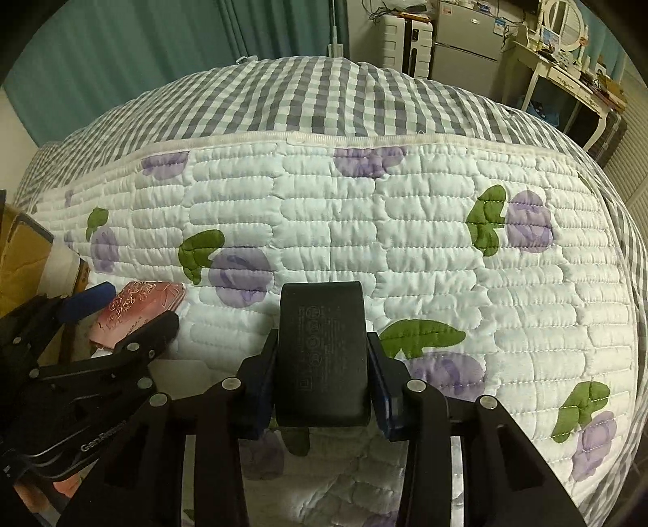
**Question:** Length of the straight line joining the pink box seen at (138, 308) and the black power adapter seen at (322, 357)?
**Answer:** Roughly 135 millimetres in a straight line.

**Question:** If you stretched a string from point (238, 107) straight to point (453, 366), how long would it be?
**Answer:** Around 249 millimetres.

**Question:** From the camera, how far is the pink box seen at (138, 308)?
**Answer:** Depth: 138 millimetres.

**Question:** Report the point-to-point distance between point (278, 100) and point (458, 284).
**Answer:** roughly 194 millimetres

**Question:** what depth is the black power adapter seen at (322, 357) at
**Answer:** Roughly 97 millimetres.

**Question:** Quick one: depth of point (238, 107)?
**Answer:** Estimated at 180 millimetres.

**Question:** In three-dimensional space, how far apart are point (507, 187) and point (529, 208)?
**Answer:** Just about 21 millimetres.

